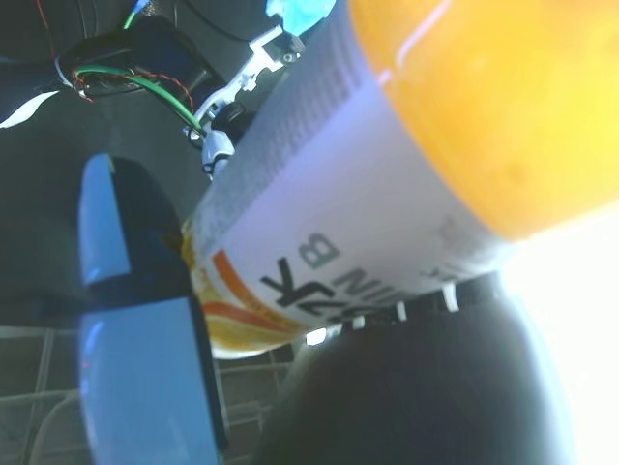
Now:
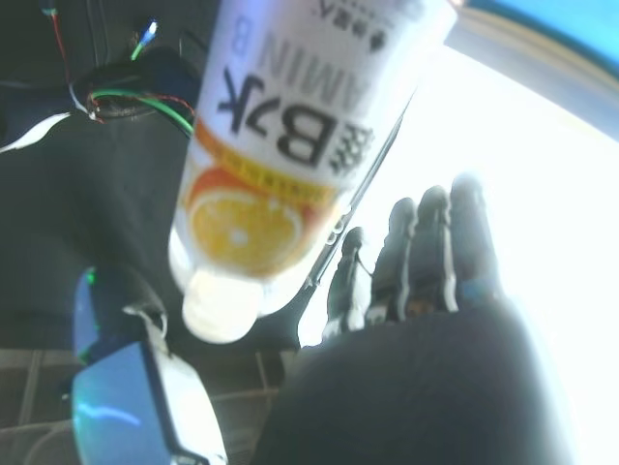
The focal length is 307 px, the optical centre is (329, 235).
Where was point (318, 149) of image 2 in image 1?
moved
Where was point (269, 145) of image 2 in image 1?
moved
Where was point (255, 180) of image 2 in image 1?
moved
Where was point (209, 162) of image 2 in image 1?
moved
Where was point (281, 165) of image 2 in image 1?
moved
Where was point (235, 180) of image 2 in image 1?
moved
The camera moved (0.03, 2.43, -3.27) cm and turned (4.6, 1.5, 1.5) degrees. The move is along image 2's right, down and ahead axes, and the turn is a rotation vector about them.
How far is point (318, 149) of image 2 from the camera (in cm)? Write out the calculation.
Match in image 1: it moved, so can't triangulate
Depth ≈ 8.6 cm
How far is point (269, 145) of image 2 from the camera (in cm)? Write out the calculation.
Match in image 1: it moved, so can't triangulate
Depth ≈ 8.5 cm
